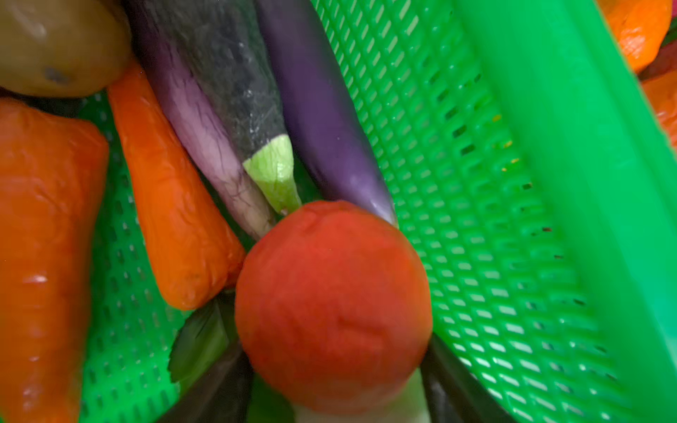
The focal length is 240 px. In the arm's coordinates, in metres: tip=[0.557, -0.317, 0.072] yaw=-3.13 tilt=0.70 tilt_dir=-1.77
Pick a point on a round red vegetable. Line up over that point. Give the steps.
Round red vegetable: at (334, 304)
Where the gripper would land: (336, 347)
Error right in the image ≈ -0.007 m
Error up in the image ≈ 0.020 m
Image right, in the arm's axes = (cos(yaw), sin(yaw)) = (cos(-3.13), sin(-3.13)) = (-1.000, -0.012)
Image up, in the arm's axes = (-sin(yaw), cos(yaw)) = (0.012, -1.000)
Move = error right × image right + error up × image up = -0.007 × (-1.000, -0.012) + 0.020 × (0.012, -1.000) = (0.007, -0.020) m
Target = tip + move = (0.557, -0.317) + (0.007, -0.020) = (0.564, -0.337) m
Length of the move = √(0.007² + (-0.020)²) = 0.021 m
Lined up already (within 0.02 m)? 0.021 ≥ 0.02, so no
